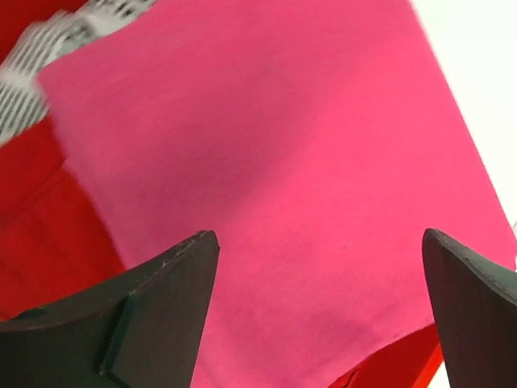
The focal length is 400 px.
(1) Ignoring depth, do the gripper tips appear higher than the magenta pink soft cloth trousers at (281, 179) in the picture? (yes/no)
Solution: No
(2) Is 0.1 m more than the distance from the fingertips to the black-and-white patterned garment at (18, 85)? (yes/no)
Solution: No
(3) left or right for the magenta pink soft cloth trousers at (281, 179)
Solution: Left
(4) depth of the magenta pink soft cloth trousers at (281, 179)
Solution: Around 0.255 m
